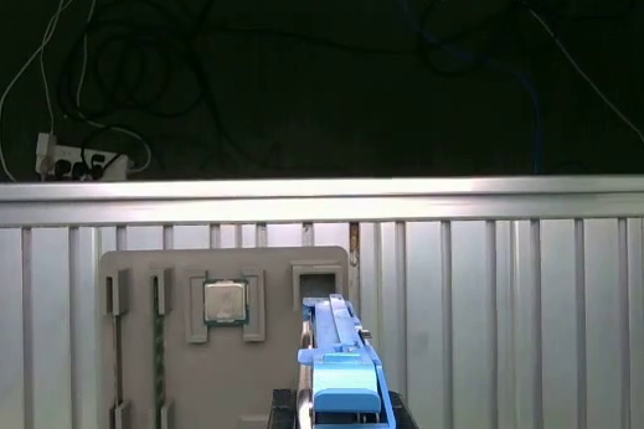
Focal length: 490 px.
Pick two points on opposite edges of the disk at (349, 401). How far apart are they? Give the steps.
Actual size ≈ 2.6 cm
Edge pixels: (297, 401), (390, 401)
Size in the image = 390 − 297 = 93 px
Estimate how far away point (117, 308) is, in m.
0.386
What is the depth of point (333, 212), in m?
0.423
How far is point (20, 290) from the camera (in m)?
0.412
